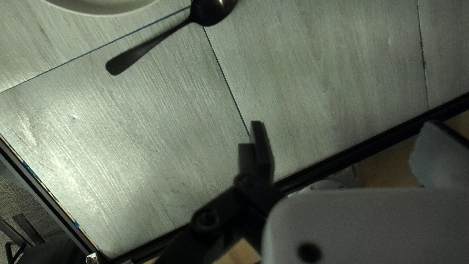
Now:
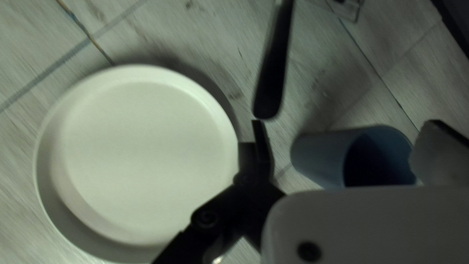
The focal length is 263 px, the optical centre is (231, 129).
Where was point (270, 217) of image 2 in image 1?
on the gripper
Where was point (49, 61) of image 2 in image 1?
out of view
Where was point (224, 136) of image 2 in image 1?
out of view
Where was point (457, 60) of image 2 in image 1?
out of view
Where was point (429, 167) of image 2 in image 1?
on the gripper
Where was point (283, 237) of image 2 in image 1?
on the gripper
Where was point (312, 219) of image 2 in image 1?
on the gripper
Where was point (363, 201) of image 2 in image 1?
on the gripper
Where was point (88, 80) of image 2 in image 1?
out of view
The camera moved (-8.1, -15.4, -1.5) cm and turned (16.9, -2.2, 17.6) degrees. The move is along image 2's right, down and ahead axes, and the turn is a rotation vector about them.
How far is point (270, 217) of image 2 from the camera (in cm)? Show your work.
Same point in image 1: it moves with the camera, so can't triangulate
Depth ≈ 8.0 cm
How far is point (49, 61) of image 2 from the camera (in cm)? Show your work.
Same point in image 1: out of view, so can't triangulate
Depth ≈ 33.5 cm
